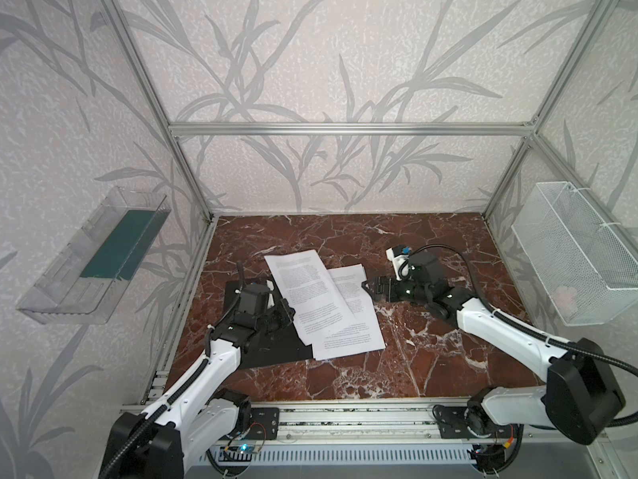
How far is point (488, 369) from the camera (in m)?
0.850
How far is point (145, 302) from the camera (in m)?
0.885
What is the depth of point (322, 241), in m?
1.151
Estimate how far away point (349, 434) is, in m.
0.743
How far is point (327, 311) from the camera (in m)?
0.926
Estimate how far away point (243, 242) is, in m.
1.149
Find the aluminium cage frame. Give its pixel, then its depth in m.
(162, 397), 0.455 m
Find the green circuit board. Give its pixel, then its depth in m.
(248, 449), 0.718 m
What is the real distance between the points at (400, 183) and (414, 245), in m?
0.256
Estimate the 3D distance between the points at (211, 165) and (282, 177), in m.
0.263
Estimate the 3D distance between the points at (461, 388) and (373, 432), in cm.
27.6
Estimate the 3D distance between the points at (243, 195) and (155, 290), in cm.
47.9
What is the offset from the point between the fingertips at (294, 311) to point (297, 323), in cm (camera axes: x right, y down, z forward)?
1.0, 3.2, -1.8
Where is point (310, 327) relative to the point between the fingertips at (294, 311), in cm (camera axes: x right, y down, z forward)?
4.6, 5.1, 0.9
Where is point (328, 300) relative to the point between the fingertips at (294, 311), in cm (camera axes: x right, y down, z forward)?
9.6, -1.0, 9.8
